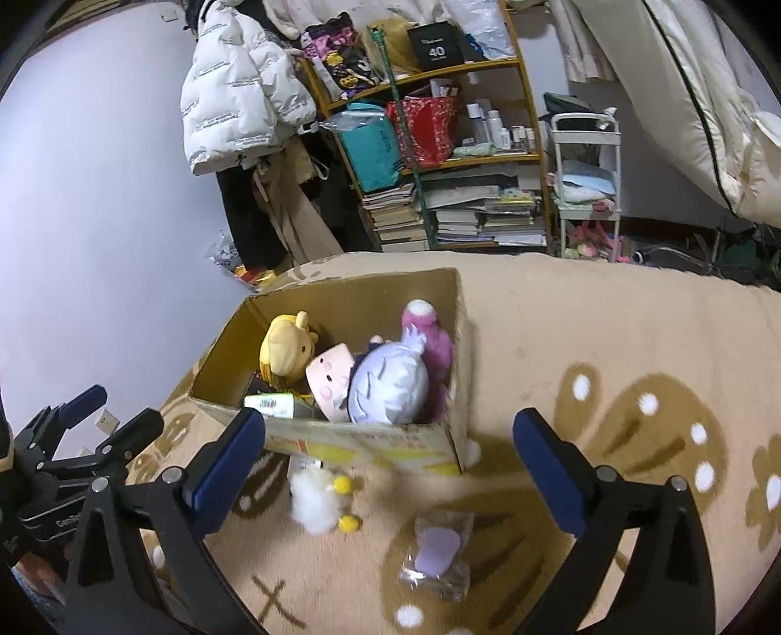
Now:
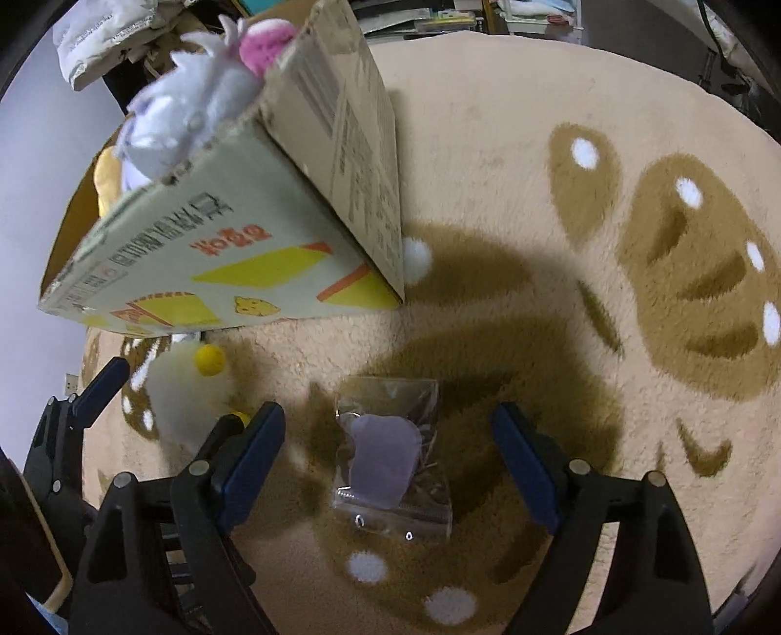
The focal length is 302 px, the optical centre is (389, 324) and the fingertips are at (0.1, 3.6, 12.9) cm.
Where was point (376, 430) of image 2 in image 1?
[436, 536]
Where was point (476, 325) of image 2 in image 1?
[499, 490]
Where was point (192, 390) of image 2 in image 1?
[329, 499]
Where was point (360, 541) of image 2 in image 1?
[410, 599]
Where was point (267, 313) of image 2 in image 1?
[385, 467]
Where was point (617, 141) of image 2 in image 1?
[605, 376]
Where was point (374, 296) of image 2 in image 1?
[449, 470]
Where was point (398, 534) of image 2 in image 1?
[436, 592]
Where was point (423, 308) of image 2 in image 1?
[472, 478]
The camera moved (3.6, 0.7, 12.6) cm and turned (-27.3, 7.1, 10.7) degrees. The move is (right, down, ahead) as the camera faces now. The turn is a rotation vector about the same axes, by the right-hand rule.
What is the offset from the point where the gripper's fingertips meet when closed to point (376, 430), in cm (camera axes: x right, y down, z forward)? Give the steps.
In image 1: (436, 536)
Lens distortion: too large to triangulate
Depth by eye ~ 12.0 cm
Right of the camera ~ -0.5 cm
Down from the camera ~ 4.4 cm
Offset = (right, down, depth) - fingertips = (-0.5, 4.4, 12.0) - (0.1, 3.6, 12.9) = (-0.6, 0.8, -0.9) cm
Between the fingers? yes
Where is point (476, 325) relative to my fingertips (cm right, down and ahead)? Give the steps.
In image 1: (499, 490)
Lens distortion: too large to triangulate
Depth by eye ~ 12.7 cm
Right of the camera = (x - centre x) * depth / focal length = (476 - 389) * 12.7 / 302 = 3.7 cm
Down from the camera = (y - centre y) * depth / focal length = (325 - 324) * 12.7 / 302 = 0.0 cm
Offset = (right, down, depth) - fingertips = (3.7, 0.0, 12.7) - (0.1, 3.6, 12.9) = (3.6, -3.6, -0.2) cm
Between the fingers? no
